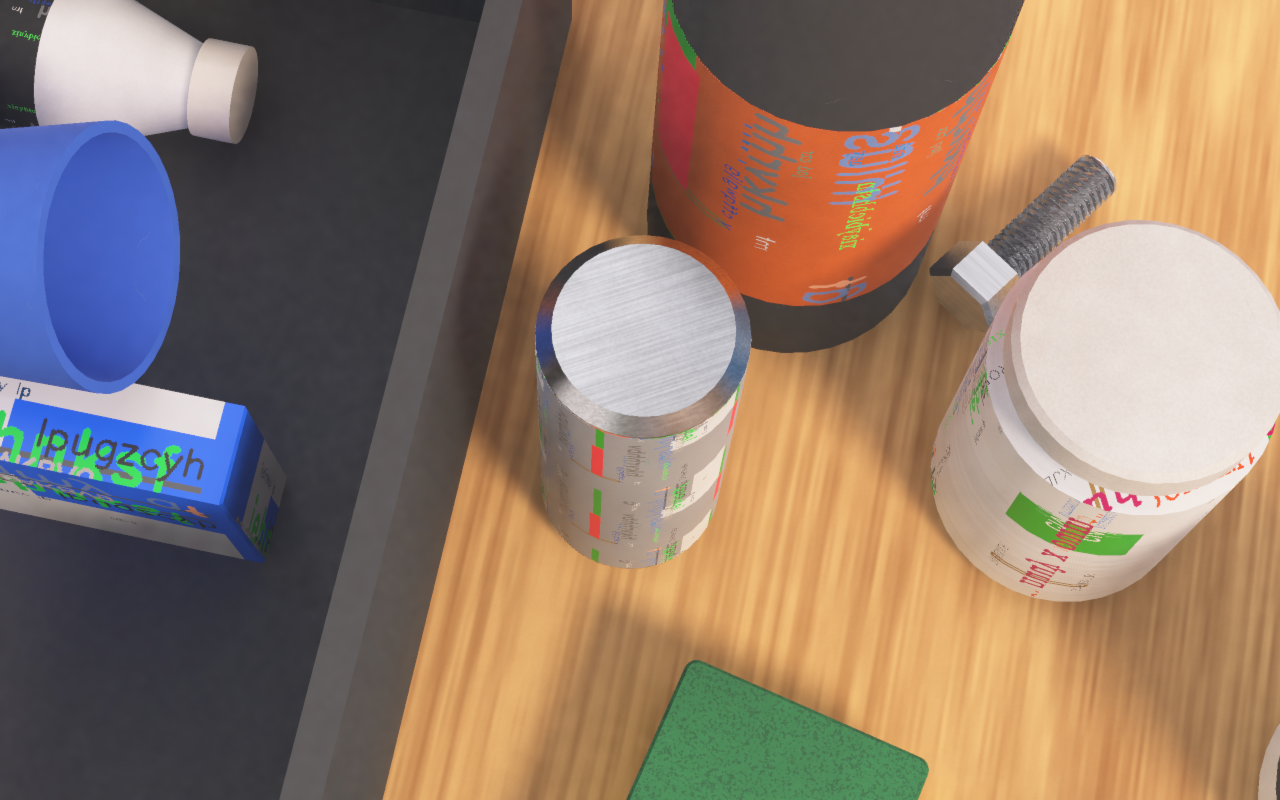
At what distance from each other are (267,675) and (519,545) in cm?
8.3

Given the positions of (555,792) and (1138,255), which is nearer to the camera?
(1138,255)

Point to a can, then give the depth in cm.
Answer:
(637, 396), 52.8 cm

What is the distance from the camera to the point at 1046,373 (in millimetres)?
549

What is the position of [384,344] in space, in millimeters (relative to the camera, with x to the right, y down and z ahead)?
(-78, -17, 670)

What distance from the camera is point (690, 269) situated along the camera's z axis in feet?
1.768

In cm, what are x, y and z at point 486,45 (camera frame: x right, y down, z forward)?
(-4.0, -9.3, 57.3)

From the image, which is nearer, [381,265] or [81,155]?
[81,155]

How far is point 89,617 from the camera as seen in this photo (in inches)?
25.18

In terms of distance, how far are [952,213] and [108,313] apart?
26.6 cm

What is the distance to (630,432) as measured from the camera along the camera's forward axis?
52.8 cm

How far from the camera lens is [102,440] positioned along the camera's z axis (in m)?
0.576

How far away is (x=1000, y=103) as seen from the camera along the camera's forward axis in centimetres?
70.6

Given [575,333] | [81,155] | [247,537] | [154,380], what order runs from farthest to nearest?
[154,380]
[247,537]
[81,155]
[575,333]

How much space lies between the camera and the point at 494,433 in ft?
2.180

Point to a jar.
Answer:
[1108, 409]

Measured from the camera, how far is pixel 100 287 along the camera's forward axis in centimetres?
58.5

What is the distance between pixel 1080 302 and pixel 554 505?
16.4 cm

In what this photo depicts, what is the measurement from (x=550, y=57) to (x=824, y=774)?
233 millimetres
